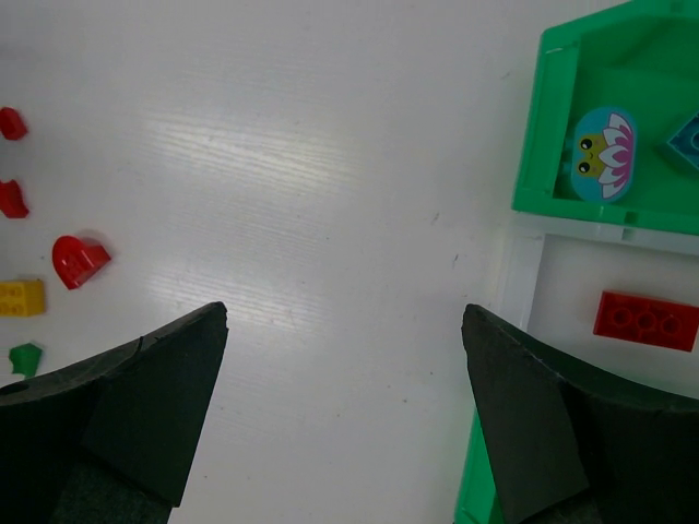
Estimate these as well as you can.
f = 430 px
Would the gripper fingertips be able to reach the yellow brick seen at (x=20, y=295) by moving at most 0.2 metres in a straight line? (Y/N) N
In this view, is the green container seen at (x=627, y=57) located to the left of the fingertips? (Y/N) N
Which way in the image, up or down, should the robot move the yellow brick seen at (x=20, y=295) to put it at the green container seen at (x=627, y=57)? Up
